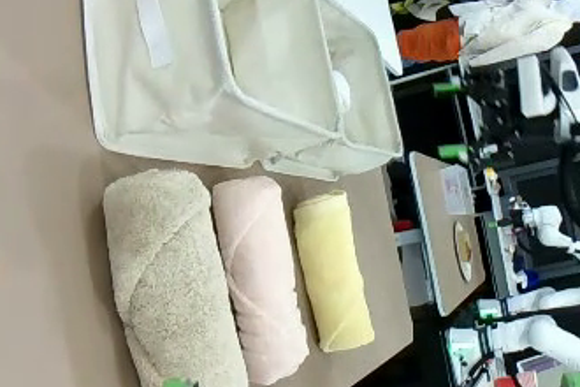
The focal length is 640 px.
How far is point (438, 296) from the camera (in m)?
2.151
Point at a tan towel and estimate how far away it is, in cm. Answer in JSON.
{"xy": [173, 292], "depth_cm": 46.5}
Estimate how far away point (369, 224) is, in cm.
119.9
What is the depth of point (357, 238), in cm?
110.6
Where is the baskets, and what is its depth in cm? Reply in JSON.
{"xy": [218, 46], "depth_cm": 47.4}
